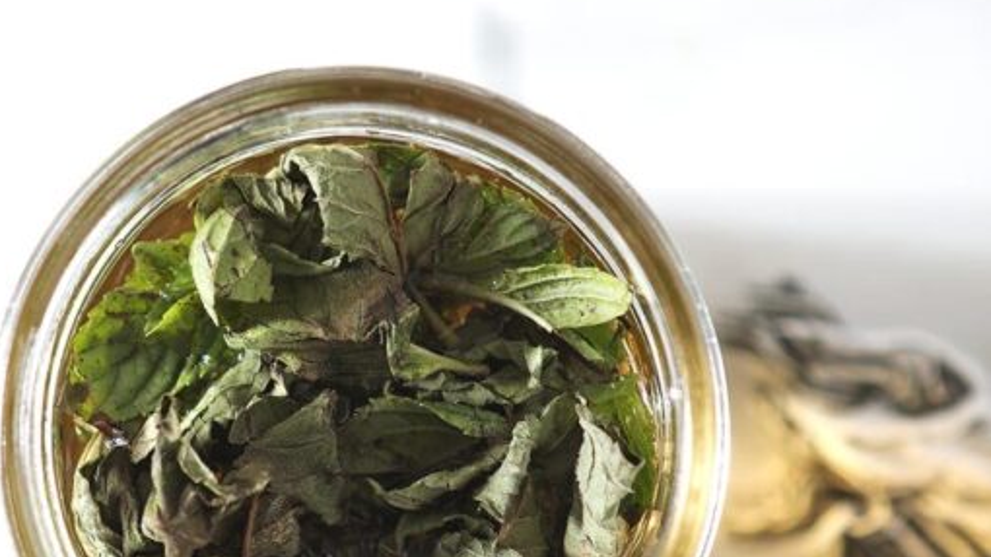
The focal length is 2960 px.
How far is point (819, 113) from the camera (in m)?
0.406
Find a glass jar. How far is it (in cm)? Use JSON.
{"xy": [490, 154], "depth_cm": 34.7}
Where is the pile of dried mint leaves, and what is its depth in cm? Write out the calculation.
Location: (358, 439)
Opposite edges: (76, 526), (626, 350)
Apparent span = √((626 − 76)² + (526 − 350)²) = 577 px
Real span ≈ 6.3 cm
Distance = focal length × real span ÷ apparent span = 2960 × 6.3 ÷ 577 = 32.3 cm
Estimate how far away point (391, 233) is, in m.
0.325
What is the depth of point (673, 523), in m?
0.342
